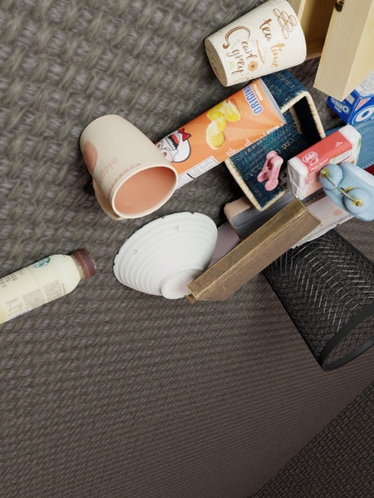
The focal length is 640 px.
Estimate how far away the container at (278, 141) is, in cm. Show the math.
Endpoints: (306, 88), (237, 183)
Real size ≈ 16.7 cm
Size in the image = √((306 - 237)² + (183 - 88)²) = 117 px
Depth = focal length × real size / size in the image = 640 × 16.7 / 117 = 91.4 cm
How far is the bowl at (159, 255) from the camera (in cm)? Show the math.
Endpoints: (115, 256), (212, 256)
Real size ≈ 15.1 cm
Size in the image = 212 - 115 = 97 px
Depth = focal length × real size / size in the image = 640 × 15.1 / 97 = 99.6 cm
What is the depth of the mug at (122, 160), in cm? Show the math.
Endpoints: (89, 123), (154, 211)
Real size ≈ 12.7 cm
Size in the image = √((154 - 89)² + (211 - 123)²) = 109 px
Depth = focal length × real size / size in the image = 640 × 12.7 / 109 = 74.6 cm
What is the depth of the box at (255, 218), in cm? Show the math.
Endpoints: (233, 229), (344, 211)
Real size ≈ 18.6 cm
Size in the image = √((344 - 233)² + (229 - 211)²) = 112 px
Depth = focal length × real size / size in the image = 640 × 18.6 / 112 = 106.3 cm
